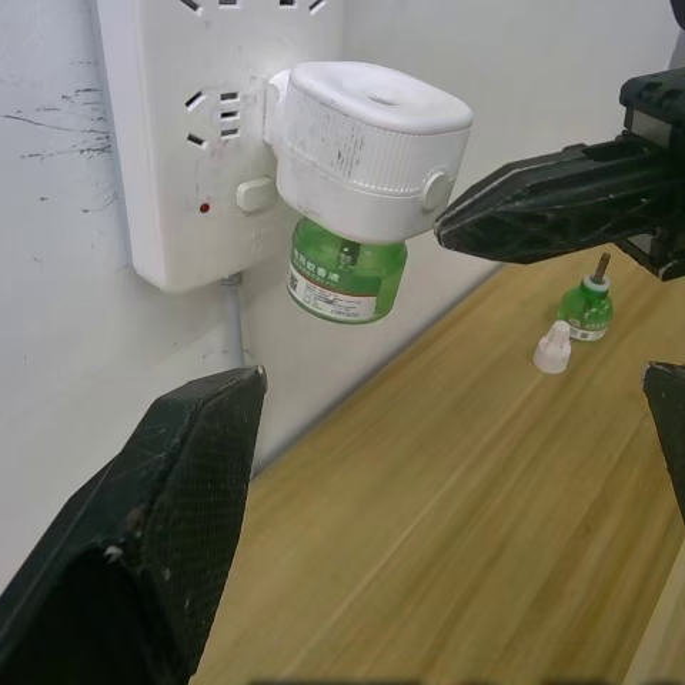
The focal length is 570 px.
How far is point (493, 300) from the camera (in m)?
0.52
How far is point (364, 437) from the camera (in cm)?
39.3
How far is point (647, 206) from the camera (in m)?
0.16
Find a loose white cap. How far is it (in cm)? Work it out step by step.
Position in the image: (554, 346)
Edges: (544, 373), (565, 323)
Size in the image = sqrt((565 - 544)^2 + (373 - 323)^2) = 54 px
Physical size ≈ 4.4 cm
Depth = focal length * physical size / size in the image = 570 * 4.4 / 54 = 46.4 cm
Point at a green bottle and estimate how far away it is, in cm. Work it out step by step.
Position in the image: (346, 270)
Edges: (290, 262), (397, 289)
Size in the image = sqrt((397 - 290)^2 + (289 - 262)^2) = 110 px
Physical size ≈ 4.0 cm
Depth = focal length * physical size / size in the image = 570 * 4.0 / 110 = 20.7 cm
